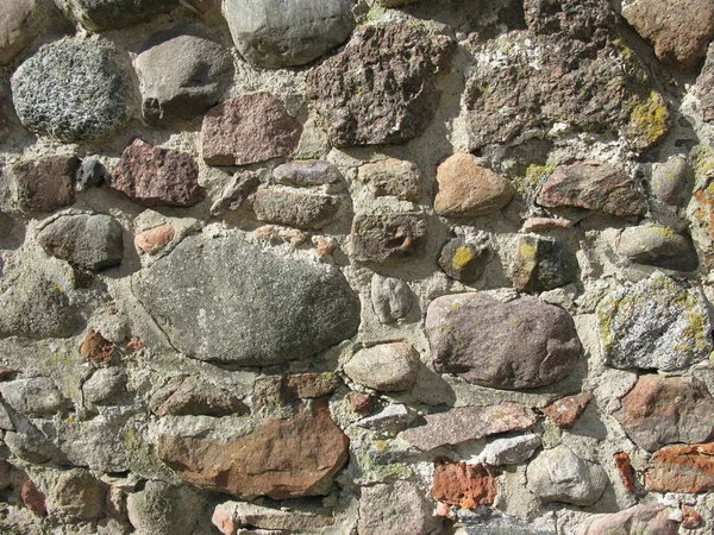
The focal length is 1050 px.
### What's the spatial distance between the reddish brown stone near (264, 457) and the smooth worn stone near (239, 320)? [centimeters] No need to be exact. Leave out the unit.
28

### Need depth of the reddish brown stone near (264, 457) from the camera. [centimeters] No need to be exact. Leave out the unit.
208

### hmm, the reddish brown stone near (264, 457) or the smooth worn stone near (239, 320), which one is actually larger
smooth worn stone

